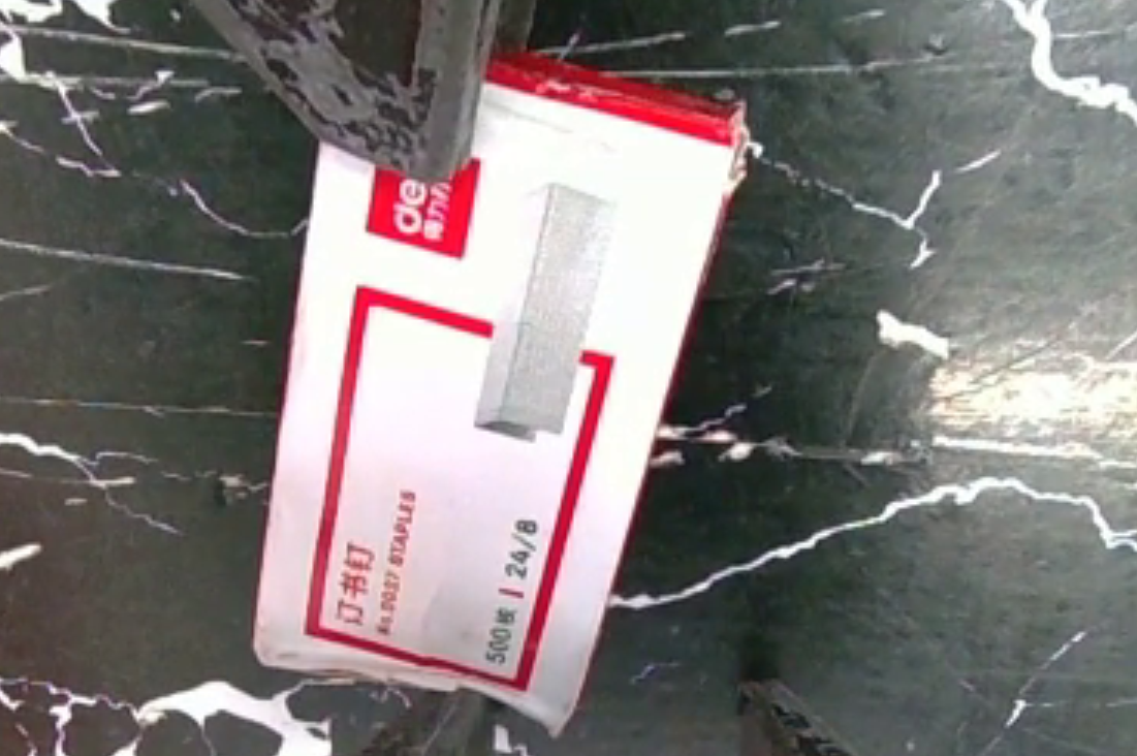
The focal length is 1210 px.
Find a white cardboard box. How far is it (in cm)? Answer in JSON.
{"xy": [487, 326], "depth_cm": 12.0}
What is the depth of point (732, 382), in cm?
13.3
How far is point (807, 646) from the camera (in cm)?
14.8
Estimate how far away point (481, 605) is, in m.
0.135
